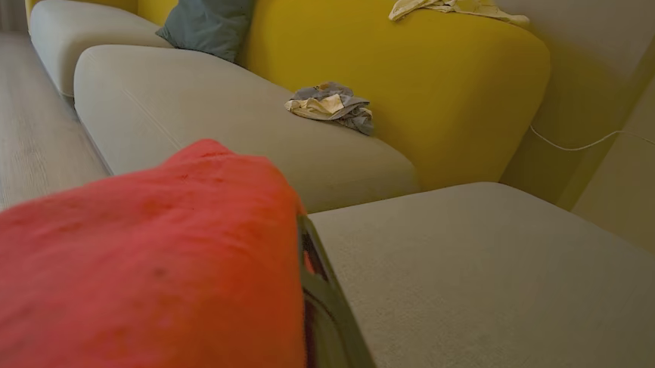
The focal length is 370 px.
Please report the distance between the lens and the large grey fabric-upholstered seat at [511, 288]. about 0.475 metres
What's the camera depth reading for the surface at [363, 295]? about 0.393 metres
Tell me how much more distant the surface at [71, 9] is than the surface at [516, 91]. about 0.688 metres
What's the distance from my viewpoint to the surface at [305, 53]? about 1.136 metres
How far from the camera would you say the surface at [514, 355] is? about 0.378 metres
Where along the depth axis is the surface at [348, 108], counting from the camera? about 0.853 metres
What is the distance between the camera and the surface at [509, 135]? about 0.947 metres
